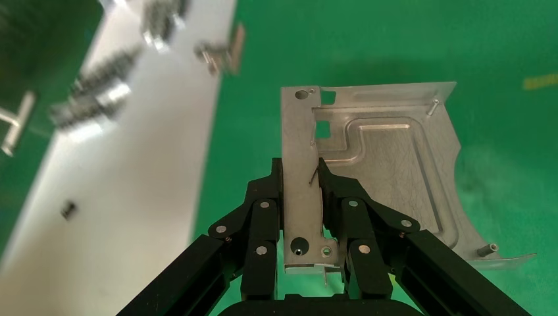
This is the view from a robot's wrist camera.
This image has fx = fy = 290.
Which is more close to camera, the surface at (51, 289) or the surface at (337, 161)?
The surface at (337, 161)
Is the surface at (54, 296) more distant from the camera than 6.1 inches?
Yes
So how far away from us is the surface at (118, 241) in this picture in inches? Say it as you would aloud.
Fifteen inches
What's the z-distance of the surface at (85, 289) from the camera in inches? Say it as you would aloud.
Fifteen inches
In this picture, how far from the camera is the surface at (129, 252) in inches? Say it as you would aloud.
Fifteen inches
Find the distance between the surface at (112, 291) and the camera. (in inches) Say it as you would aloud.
Fourteen inches
